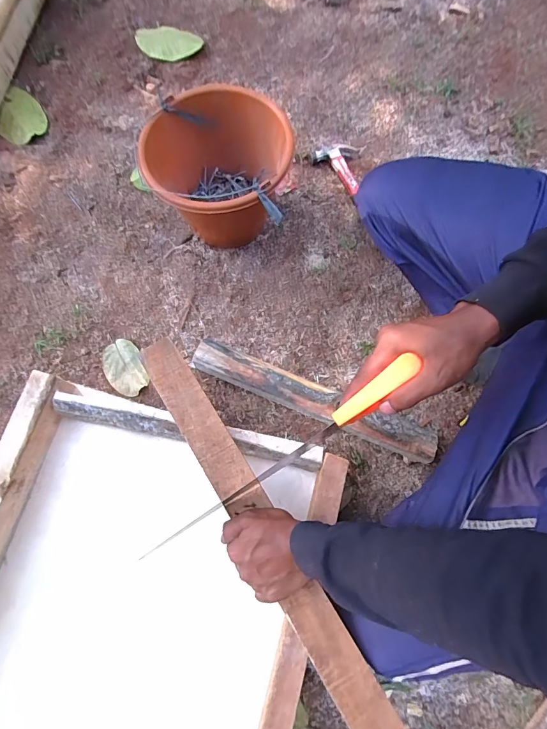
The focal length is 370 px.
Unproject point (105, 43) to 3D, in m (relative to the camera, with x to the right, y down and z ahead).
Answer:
(-0.420, -0.797, 0.950)

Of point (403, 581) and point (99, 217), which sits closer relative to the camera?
point (403, 581)

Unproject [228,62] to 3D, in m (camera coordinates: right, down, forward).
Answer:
(-0.108, -0.713, 0.910)

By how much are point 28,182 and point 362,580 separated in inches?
37.38

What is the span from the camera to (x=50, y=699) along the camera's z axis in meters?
0.50

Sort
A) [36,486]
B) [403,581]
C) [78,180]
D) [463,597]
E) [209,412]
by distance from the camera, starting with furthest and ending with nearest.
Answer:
[78,180]
[36,486]
[209,412]
[403,581]
[463,597]

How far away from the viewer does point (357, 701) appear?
1.354 ft

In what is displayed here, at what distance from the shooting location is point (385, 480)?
0.62 meters

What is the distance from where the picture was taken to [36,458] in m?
0.55

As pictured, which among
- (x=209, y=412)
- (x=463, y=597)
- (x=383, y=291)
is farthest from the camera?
(x=383, y=291)

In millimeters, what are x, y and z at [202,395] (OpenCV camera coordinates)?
(-102, 45, 522)

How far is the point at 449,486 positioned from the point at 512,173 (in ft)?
1.38

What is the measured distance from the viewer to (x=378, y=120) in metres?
0.85

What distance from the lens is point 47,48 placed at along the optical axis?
2.989 ft

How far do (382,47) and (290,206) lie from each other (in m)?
0.50

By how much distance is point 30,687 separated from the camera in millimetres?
499

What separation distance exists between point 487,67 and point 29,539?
1339mm

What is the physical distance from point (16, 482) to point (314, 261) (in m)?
0.63

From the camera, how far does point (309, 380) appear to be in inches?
26.09

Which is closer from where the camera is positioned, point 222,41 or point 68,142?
point 68,142

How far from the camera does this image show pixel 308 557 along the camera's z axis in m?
0.38

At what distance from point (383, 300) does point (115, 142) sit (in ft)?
2.23

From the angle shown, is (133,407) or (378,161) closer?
(133,407)
